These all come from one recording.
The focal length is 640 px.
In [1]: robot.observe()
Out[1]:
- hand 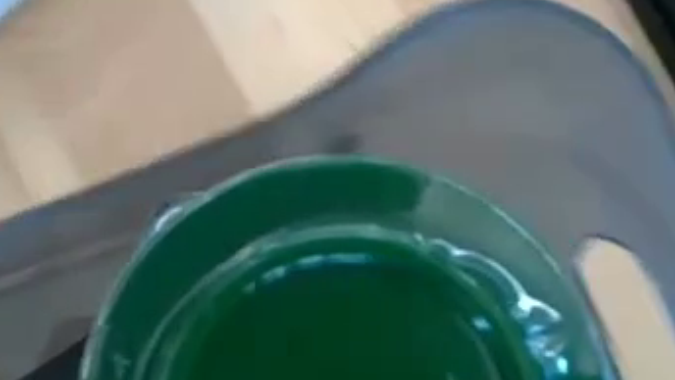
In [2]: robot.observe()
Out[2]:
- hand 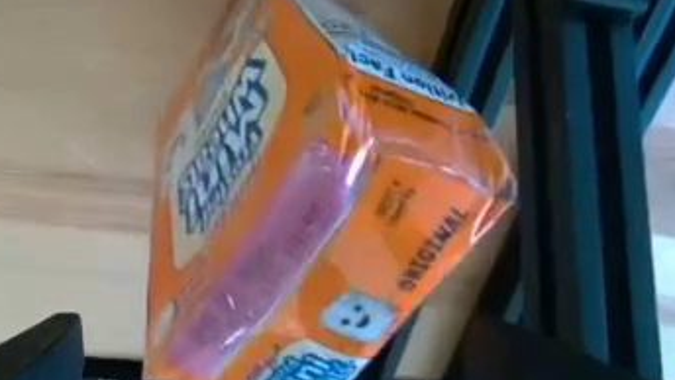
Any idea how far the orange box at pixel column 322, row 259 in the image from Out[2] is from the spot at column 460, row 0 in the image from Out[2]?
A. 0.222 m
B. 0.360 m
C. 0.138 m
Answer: C.
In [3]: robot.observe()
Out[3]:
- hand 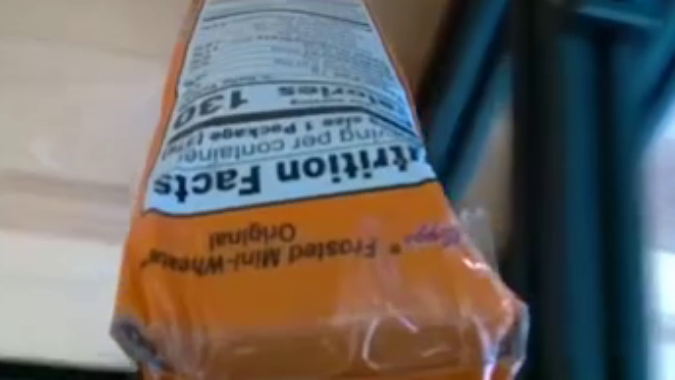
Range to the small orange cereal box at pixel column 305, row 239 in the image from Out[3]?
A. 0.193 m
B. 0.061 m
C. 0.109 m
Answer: B.
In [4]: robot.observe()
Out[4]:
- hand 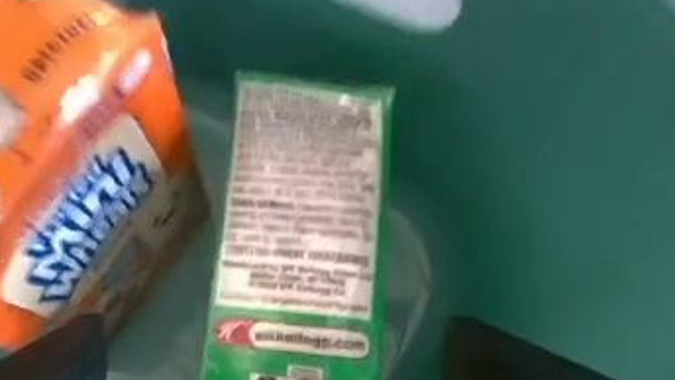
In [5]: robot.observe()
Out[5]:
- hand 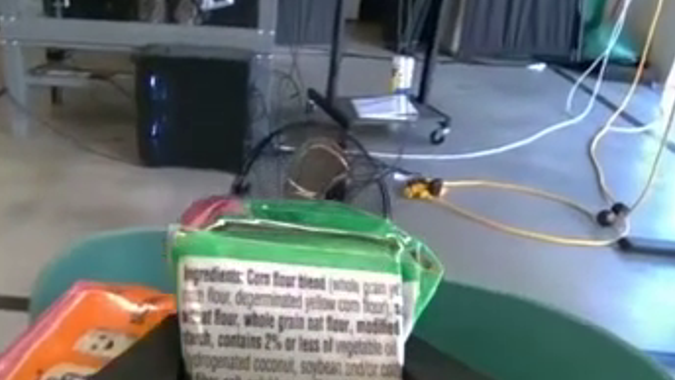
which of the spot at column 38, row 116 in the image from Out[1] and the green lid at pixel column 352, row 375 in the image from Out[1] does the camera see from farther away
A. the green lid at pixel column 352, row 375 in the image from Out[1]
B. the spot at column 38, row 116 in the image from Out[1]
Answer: B.
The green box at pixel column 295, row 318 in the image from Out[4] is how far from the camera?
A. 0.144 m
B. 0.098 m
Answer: A.
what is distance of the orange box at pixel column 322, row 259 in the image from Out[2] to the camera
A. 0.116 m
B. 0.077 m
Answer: A.
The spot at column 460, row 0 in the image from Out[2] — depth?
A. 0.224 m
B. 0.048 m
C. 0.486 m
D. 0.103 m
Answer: A.
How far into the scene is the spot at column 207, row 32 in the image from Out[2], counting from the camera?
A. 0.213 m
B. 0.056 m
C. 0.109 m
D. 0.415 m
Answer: A.
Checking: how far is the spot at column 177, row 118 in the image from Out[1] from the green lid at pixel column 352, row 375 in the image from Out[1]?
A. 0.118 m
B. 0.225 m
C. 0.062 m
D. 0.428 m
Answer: A.
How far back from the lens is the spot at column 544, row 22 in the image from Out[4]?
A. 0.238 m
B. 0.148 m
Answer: B.
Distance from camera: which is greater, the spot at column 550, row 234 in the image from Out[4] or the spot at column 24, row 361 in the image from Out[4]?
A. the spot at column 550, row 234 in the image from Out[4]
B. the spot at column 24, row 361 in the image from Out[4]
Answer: A.
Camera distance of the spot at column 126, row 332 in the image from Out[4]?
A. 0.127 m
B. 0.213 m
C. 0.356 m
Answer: B.
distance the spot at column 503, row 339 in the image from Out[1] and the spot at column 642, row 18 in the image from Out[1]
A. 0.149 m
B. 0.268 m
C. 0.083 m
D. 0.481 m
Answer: A.
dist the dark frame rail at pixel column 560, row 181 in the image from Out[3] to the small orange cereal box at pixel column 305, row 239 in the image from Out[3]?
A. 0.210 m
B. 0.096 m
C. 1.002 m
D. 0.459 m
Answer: B.
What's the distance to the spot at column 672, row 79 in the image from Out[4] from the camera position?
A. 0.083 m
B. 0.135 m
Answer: B.
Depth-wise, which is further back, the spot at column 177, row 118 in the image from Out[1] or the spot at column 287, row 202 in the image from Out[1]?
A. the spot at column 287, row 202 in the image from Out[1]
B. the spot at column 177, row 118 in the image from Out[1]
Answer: B.
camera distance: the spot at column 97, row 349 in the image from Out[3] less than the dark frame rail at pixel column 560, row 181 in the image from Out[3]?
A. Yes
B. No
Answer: B.
